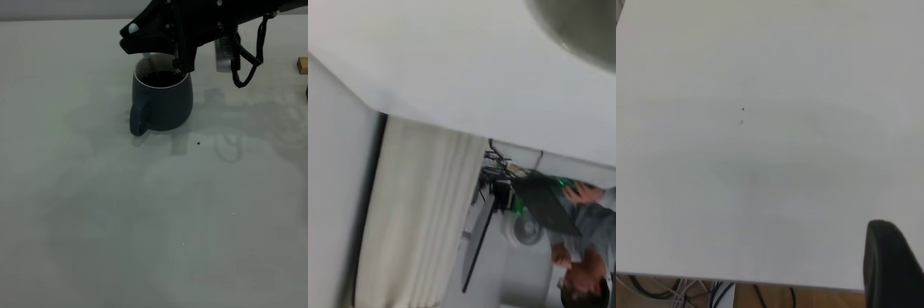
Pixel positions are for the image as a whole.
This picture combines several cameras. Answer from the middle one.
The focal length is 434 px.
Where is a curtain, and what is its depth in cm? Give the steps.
Location: (416, 226)
Edge pixels: (365, 226), (457, 248)
Span in pixels = √((457 − 365)² + (248 − 226)²) = 95 px
True span ≈ 18.8 cm
Depth = focal length × true span / span in pixels = 434 × 18.8 / 95 = 85.9 cm
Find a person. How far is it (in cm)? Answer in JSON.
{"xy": [587, 276], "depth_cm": 216.9}
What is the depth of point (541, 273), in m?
3.43
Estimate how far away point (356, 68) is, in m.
0.53
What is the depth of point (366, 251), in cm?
80.0
